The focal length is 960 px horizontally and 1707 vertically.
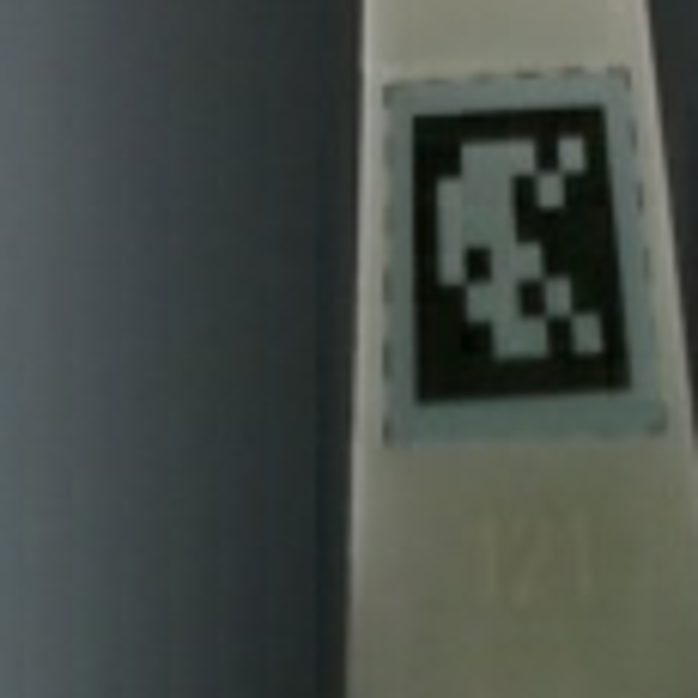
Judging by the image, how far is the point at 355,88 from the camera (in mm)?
313

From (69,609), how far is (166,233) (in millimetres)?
140

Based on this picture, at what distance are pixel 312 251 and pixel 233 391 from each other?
5.2 cm

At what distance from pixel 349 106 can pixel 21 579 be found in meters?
0.203

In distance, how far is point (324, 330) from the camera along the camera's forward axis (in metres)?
0.359

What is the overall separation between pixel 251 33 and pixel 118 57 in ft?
0.138

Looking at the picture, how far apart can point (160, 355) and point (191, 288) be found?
0.024m

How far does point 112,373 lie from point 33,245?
4.1 centimetres

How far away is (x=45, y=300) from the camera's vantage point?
35.7 cm

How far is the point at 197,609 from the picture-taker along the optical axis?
435mm

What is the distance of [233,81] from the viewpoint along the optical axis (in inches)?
12.37

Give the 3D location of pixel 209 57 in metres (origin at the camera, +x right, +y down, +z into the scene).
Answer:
(-0.044, -0.052, 0.310)

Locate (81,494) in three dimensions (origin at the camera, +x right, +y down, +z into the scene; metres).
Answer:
(-0.106, 0.033, 0.403)

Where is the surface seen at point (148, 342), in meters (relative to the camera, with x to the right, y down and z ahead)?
(-0.073, -0.001, 0.365)

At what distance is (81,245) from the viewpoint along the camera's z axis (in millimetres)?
346

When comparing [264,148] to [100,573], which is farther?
[100,573]

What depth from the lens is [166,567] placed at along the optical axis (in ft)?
1.383

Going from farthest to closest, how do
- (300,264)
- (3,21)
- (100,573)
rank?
1. (100,573)
2. (300,264)
3. (3,21)

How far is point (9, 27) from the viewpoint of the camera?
0.310 m

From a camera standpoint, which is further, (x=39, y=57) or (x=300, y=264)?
(x=300, y=264)

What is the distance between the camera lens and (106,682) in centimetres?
46.1

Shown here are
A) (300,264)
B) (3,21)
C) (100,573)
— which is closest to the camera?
(3,21)
